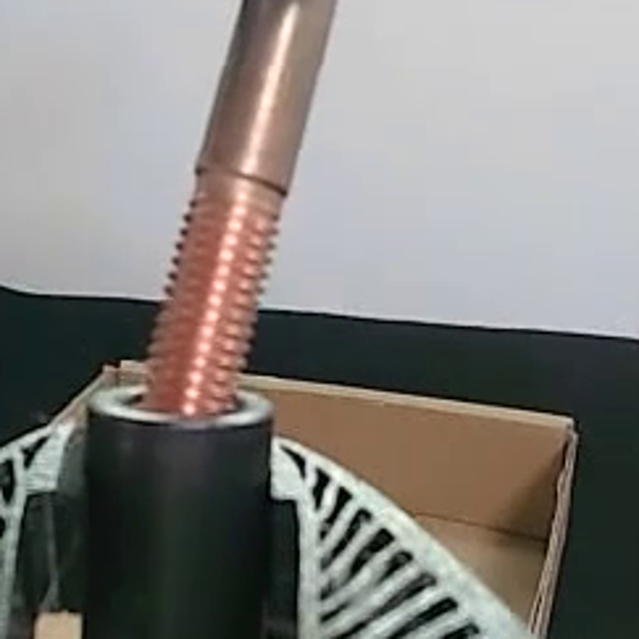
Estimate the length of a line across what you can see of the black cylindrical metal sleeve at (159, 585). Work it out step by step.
Real span ~ 1.8 cm
Endpoints: (87, 583), (265, 588)
Apparent span = sqrt((265 - 87)**2 + (588 - 583)**2) = 178 px
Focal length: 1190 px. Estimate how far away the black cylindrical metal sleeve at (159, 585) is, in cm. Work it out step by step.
Depth = focal length * real span / apparent span = 1190 * 1.8 / 178 = 12.0 cm
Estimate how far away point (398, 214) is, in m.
0.503
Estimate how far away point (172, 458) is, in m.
0.117
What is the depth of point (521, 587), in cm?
36.0
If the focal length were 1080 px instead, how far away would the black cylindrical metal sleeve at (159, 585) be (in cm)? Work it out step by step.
Depth = focal length * real span / apparent span = 1080 * 1.8 / 178 = 10.9 cm
